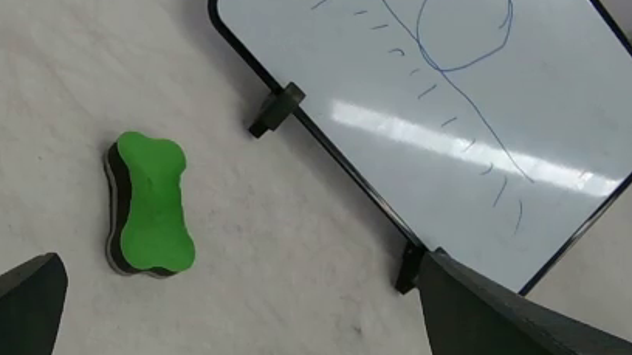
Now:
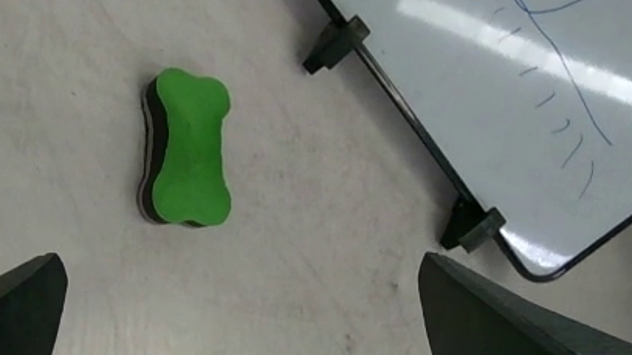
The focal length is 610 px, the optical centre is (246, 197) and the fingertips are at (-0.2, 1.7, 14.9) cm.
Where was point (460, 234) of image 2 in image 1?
[413, 276]
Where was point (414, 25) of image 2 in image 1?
[343, 88]
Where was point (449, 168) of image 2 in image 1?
[394, 215]
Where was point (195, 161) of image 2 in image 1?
[158, 213]
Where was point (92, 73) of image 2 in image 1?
[56, 140]
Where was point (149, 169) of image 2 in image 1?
[115, 222]
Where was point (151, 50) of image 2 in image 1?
[109, 120]
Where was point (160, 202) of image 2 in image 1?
[128, 250]
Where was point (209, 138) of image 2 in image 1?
[169, 192]
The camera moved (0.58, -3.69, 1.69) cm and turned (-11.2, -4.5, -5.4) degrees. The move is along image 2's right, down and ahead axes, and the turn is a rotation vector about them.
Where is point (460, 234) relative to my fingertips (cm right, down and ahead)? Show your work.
In image 1: (413, 276)
Lens distortion: small
Corrected for the turn = (413, 276) rotated by (11.2, 4.5, 5.4) degrees = (461, 175)
Shift in y = 175 - 234 = -59 px
Pixels from centre = 175 - 197 = -22 px
Depth = (focal length * move down - pixels from centre * move ahead) / shift = (610 * (-3.69) - (-22) * 1.69) / (-59) = (-2250.9 - (-37.18)) / (-59) = -2213.72 / (-59) = 37.5 cm
Right of the camera = (x - centre x) * depth / focal length = (460 - 246) * 37.5 / 610 = 13.2 cm
Down from the camera = (y - centre y) * depth / focal length = (234 - 197) * 37.5 / 610 = 2.3 cm
Offset = (right, down, depth) - fingertips = (13.2, 2.3, 37.5) - (-0.2, 1.7, 14.9) = (13.4, 0.6, 22.6) cm
Between the fingers? no
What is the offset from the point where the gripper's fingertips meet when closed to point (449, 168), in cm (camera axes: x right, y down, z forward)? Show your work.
In image 1: (394, 215)
Lens distortion: small
Corrected for the turn = (394, 215) rotated by (11.2, 4.5, 5.4) degrees = (451, 111)
Shift in y = 111 - 168 = -57 px
Pixels from centre = 111 - 197 = -86 px
Depth = (focal length * move down - pixels from centre * move ahead) / shift = (610 * (-3.69) - (-86) * 1.69) / (-57) = (-2250.9 - (-145.34)) / (-57) = -2105.56 / (-57) = 36.9 cm
Right of the camera = (x - centre x) * depth / focal length = (449 - 246) * 36.9 / 610 = 12.3 cm
Down from the camera = (y - centre y) * depth / focal length = (168 - 197) * 36.9 / 610 = -1.8 cm
Offset = (right, down, depth) - fingertips = (12.3, -1.8, 36.9) - (-0.2, 1.7, 14.9) = (12.5, -3.5, 22.0) cm
Between the fingers? no
